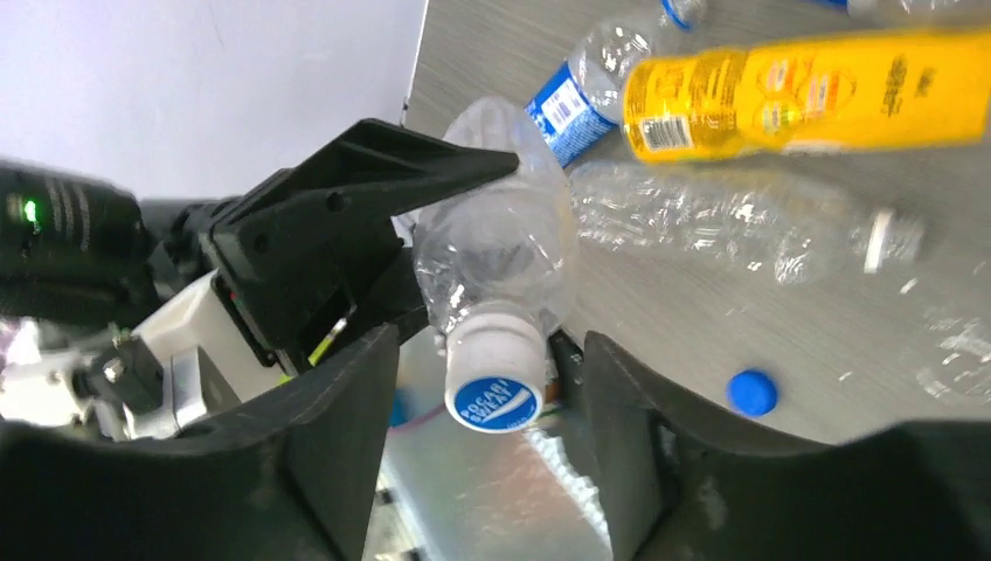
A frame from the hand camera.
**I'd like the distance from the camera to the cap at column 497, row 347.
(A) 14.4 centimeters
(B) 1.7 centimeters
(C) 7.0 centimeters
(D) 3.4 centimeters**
(A)

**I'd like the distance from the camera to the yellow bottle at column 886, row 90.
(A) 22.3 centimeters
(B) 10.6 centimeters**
(A)

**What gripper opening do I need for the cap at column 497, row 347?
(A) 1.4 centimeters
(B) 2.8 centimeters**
(B)

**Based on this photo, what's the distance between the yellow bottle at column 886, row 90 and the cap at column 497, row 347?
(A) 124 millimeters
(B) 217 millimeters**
(B)

